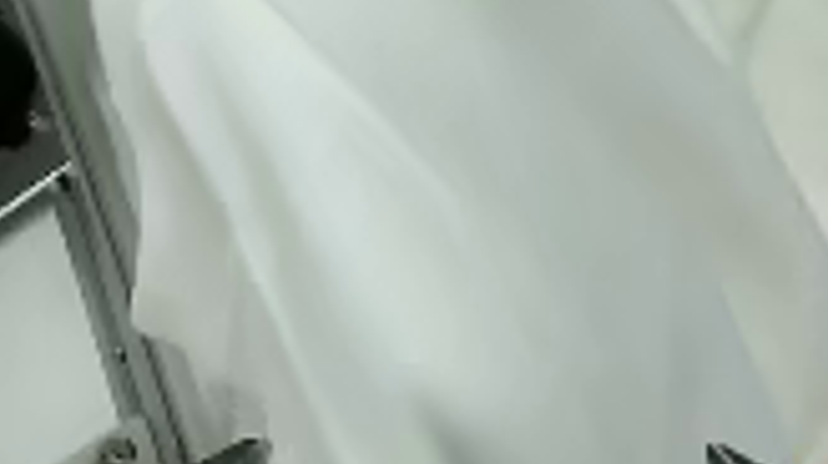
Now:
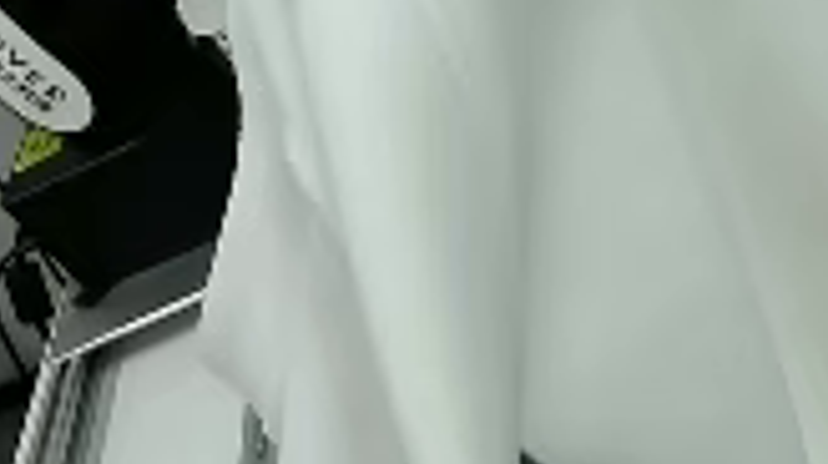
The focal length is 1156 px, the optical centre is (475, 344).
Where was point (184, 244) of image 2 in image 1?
out of view
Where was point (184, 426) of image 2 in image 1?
[26, 343]
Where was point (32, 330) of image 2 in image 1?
out of view
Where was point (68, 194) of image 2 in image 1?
out of view
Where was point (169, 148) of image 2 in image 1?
out of view
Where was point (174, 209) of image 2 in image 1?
out of view
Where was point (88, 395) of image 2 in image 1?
out of view
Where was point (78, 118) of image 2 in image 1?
out of view
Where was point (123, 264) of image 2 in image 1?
out of view
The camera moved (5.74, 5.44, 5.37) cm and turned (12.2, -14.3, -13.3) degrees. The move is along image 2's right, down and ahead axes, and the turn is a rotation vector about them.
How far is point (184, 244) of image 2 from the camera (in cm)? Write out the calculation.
In image 1: out of view, so can't triangulate
Estimated depth: about 66.8 cm
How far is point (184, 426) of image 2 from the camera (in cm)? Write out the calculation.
In image 1: (26, 343)
Lens distortion: small
Without the rotation = (26, 343) rotated by (-12.2, 14.3, 13.3) degrees = (313, 517)
Parallax in x = 313 - 184 = 129 px
Pixels from centre = 313 - 475 = -162 px
Depth = (focal length * move right - pixels from centre * move ahead) / parallax = (1156 * 5.74 - (-162) * 5.37) / 129 = (6635.44 - (-869.94)) / 129 = 7505.38 / 129 = 58.2 cm
